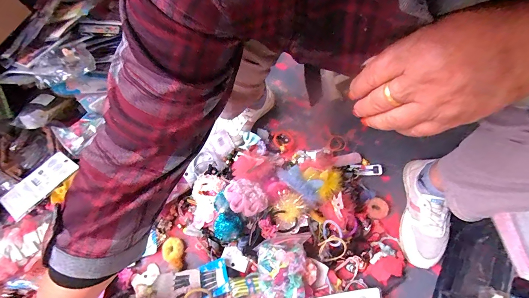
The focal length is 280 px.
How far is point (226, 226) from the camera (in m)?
0.54
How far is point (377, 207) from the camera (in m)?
0.62
